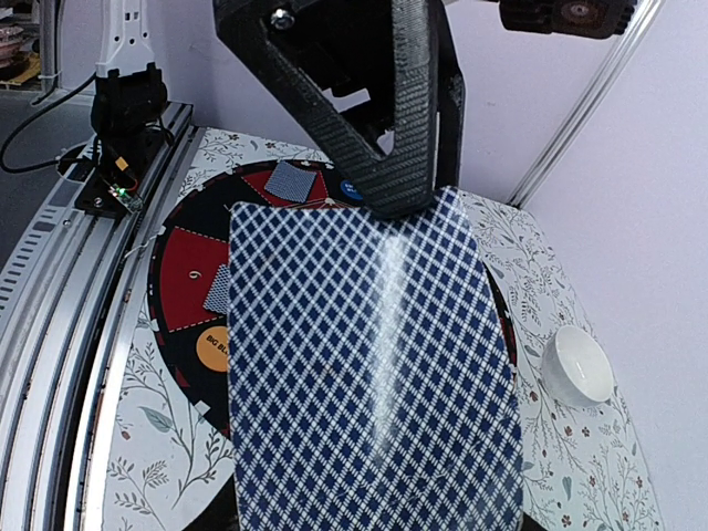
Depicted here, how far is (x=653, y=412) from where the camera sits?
1.434 feet

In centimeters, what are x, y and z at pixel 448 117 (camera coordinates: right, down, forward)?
(4.1, -6.4, 15.4)

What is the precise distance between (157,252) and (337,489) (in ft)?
1.274

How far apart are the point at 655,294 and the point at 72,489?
30.76 inches

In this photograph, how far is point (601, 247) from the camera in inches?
23.73

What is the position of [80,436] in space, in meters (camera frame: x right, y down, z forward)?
(-0.237, 0.149, 0.240)

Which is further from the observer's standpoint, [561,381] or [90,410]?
[561,381]

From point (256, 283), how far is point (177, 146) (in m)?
0.555

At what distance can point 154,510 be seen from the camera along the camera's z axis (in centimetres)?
22.1

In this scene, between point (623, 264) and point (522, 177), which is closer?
point (623, 264)

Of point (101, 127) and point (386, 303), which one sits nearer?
point (386, 303)

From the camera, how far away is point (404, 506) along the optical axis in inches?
2.37

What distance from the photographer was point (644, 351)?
481 mm

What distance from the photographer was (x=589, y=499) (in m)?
0.349

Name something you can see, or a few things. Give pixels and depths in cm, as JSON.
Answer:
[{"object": "bowl", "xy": [578, 366], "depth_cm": 45.9}, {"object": "playing card", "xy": [375, 377], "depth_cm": 7.3}]

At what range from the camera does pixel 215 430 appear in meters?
0.286

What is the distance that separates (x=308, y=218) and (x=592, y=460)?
530 millimetres

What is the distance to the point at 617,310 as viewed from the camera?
548mm
